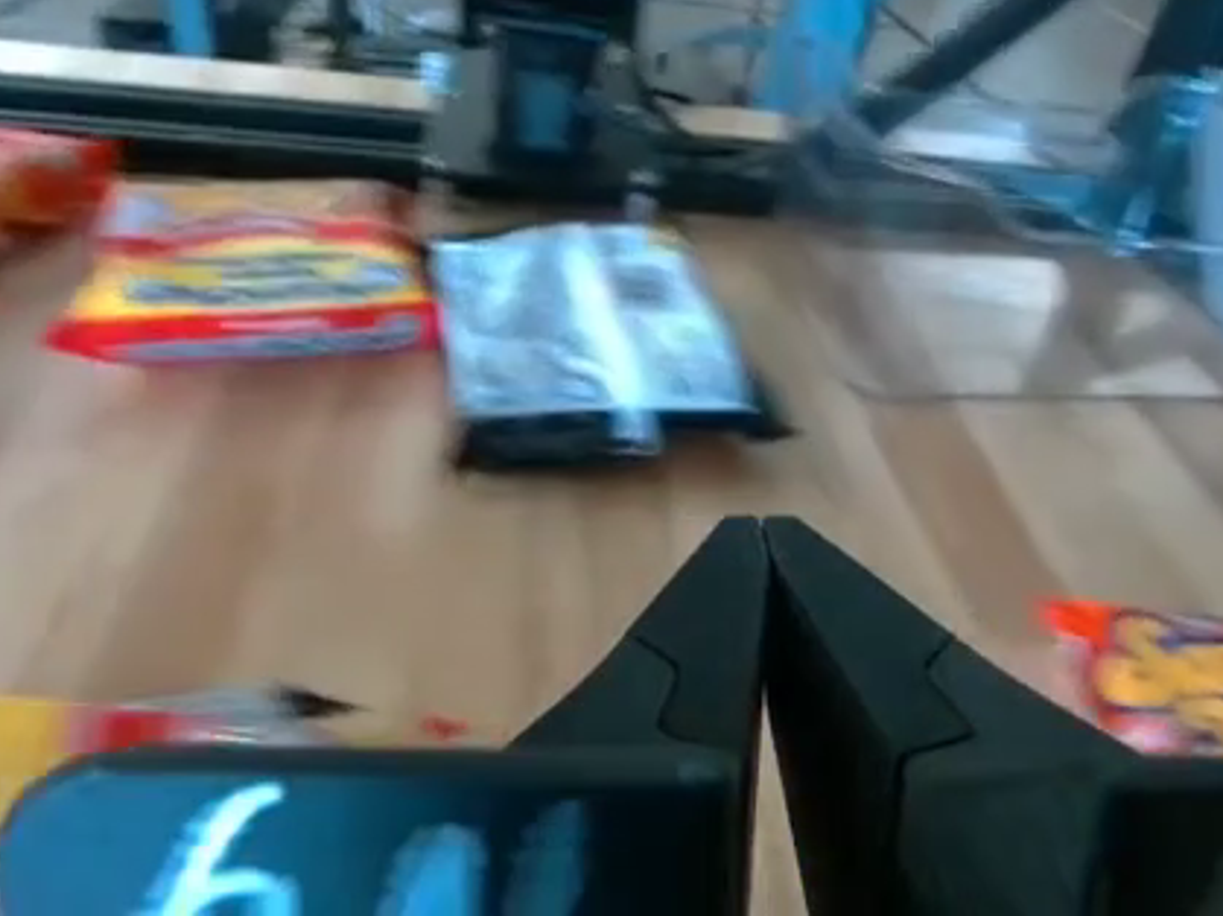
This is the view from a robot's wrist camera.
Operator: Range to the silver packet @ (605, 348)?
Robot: It's 35.3 centimeters away.
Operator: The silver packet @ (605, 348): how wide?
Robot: 10.8 centimeters
